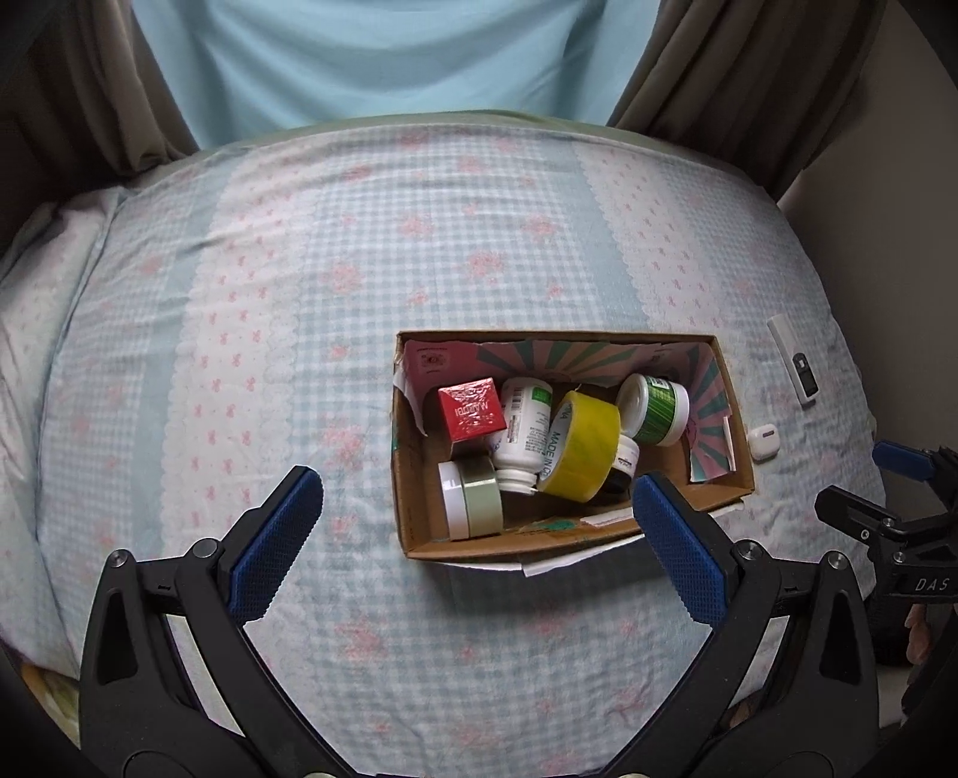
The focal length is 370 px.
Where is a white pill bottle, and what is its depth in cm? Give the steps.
Location: (521, 431)
Opposite edges: (512, 493), (530, 377)
Size in the image = sqrt((530 - 512)^2 + (493 - 377)^2) = 117 px
True size: about 10.6 cm
Distance from the camera = focal length * true size / size in the image = 370 * 10.6 / 117 = 33.5 cm
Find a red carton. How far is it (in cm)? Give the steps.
Location: (471, 410)
Opposite edges: (445, 424), (500, 409)
Size in the image = sqrt((500 - 445)^2 + (424 - 409)^2) = 57 px
True size: about 4.1 cm
Distance from the camera = focal length * true size / size in the image = 370 * 4.1 / 57 = 26.6 cm
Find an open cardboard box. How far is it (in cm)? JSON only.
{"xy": [413, 526], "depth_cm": 25.2}
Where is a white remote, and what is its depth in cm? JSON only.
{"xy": [793, 362], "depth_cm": 43.5}
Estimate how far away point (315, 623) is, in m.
0.263
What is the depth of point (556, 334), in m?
0.305
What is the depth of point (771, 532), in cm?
33.9
